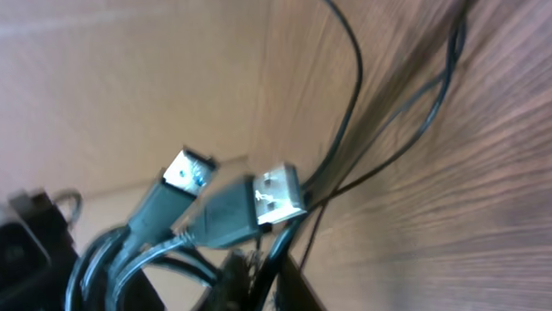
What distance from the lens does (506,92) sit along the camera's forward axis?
0.196m

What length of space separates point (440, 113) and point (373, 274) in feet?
0.934

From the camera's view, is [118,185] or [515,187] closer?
[515,187]

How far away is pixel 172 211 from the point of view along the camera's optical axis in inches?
3.91

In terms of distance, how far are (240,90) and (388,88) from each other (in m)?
0.488

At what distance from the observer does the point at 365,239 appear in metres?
0.433

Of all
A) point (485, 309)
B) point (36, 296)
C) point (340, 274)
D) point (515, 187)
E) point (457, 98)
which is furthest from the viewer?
point (340, 274)

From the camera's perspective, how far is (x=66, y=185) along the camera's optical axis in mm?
865

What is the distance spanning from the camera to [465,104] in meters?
0.226

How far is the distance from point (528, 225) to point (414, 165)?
103 mm

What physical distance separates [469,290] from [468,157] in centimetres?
13.1

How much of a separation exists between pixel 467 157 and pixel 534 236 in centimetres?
6.8

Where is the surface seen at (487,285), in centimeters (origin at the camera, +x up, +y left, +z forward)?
(-11.0, -18.0, 25.3)

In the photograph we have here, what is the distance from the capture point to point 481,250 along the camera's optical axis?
25.0cm

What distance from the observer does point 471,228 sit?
25.3 cm

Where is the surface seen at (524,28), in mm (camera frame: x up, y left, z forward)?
(75, -147, 178)

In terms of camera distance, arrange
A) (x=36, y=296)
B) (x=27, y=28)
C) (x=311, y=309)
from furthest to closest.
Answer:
1. (x=27, y=28)
2. (x=36, y=296)
3. (x=311, y=309)

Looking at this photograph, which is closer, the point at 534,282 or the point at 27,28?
the point at 534,282

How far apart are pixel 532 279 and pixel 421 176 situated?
0.364 feet

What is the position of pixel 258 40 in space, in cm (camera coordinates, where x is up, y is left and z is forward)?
(23.1, 3.6, 59.5)

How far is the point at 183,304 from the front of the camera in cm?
95.0

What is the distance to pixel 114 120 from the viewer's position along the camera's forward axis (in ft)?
2.215

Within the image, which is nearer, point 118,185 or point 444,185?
point 444,185
